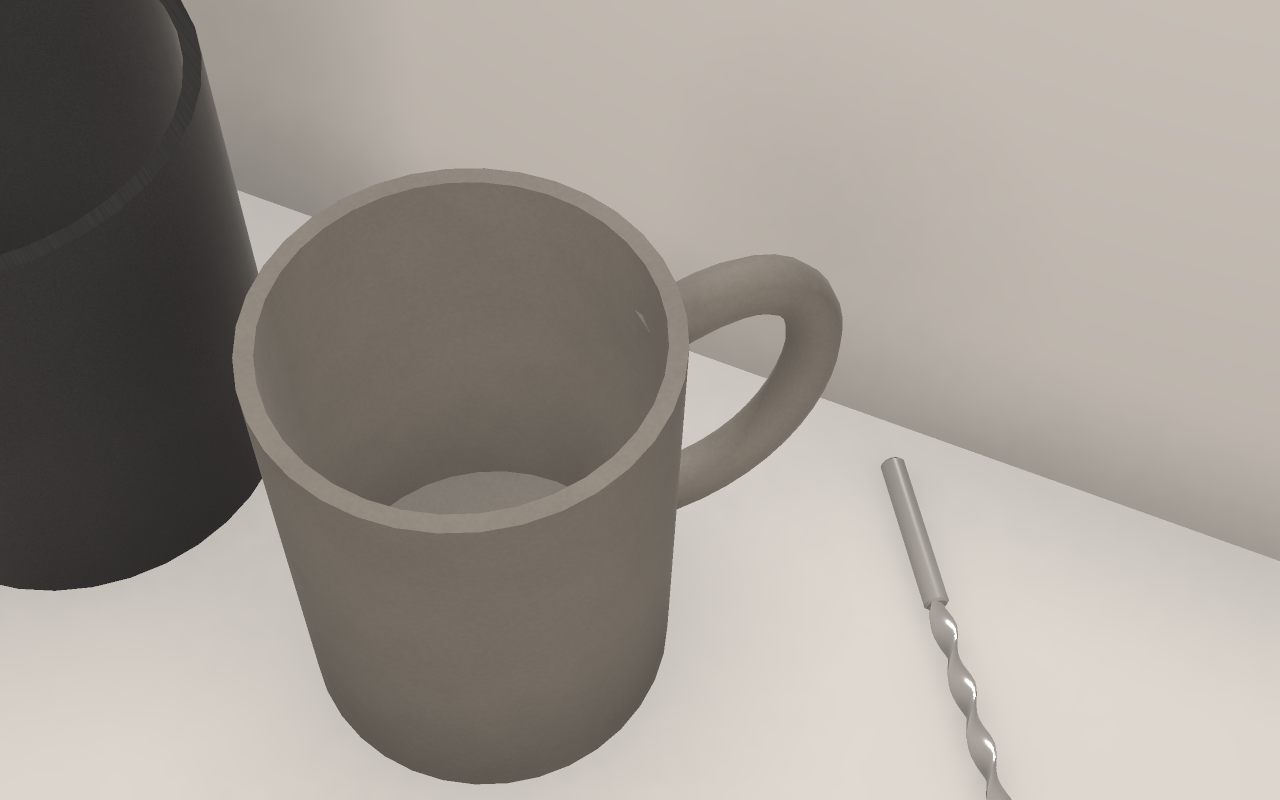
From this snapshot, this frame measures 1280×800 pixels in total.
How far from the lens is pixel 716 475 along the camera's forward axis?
31.3cm

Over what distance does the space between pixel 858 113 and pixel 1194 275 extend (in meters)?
0.062

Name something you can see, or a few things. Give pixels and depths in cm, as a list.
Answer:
- mug (488, 407): 31.8 cm

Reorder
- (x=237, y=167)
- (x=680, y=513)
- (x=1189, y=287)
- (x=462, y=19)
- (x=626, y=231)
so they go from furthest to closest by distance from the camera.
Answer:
(x=237, y=167), (x=680, y=513), (x=462, y=19), (x=1189, y=287), (x=626, y=231)

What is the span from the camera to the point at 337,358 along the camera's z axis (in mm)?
285

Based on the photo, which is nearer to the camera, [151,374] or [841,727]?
[151,374]

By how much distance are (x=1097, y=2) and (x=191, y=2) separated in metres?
0.180

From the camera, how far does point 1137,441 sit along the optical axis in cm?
32.3

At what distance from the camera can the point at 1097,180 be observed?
276mm

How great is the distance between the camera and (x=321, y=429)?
29.1 cm

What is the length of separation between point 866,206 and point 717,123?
31mm

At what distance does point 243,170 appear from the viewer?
0.375 metres

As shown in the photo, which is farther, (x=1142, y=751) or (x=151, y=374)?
(x=1142, y=751)

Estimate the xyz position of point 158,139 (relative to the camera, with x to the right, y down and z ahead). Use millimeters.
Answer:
(-93, -50, 326)

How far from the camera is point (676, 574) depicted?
1.078ft

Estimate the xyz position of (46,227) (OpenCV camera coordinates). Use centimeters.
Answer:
(-12.4, -3.6, 35.3)

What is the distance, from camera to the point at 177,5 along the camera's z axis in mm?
283

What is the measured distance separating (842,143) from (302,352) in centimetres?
9.9
